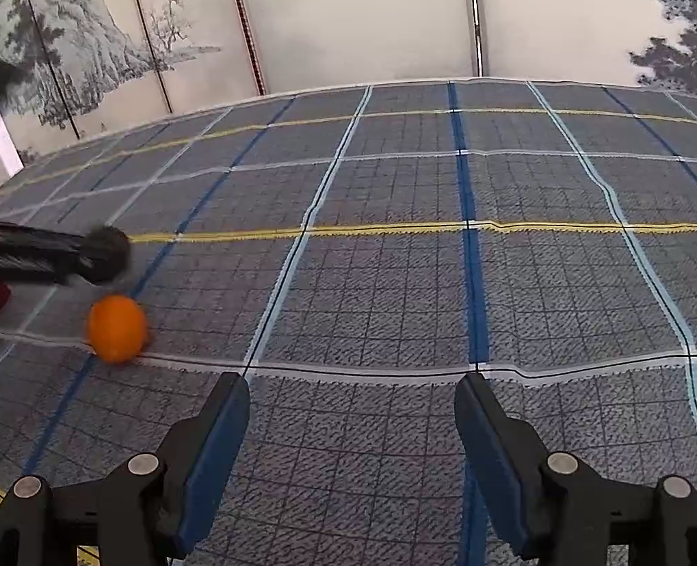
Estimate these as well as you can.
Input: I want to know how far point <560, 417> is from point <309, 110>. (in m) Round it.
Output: That's roughly 0.43 metres.
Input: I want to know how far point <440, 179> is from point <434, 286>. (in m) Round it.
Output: That's roughly 0.11 metres.
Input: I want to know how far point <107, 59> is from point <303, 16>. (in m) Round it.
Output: That's roughly 0.78 metres.
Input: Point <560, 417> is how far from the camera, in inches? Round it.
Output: About 6 inches from the camera.
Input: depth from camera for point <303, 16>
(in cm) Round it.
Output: It's about 75 centimetres away.
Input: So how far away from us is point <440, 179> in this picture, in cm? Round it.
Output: Maybe 29 centimetres.
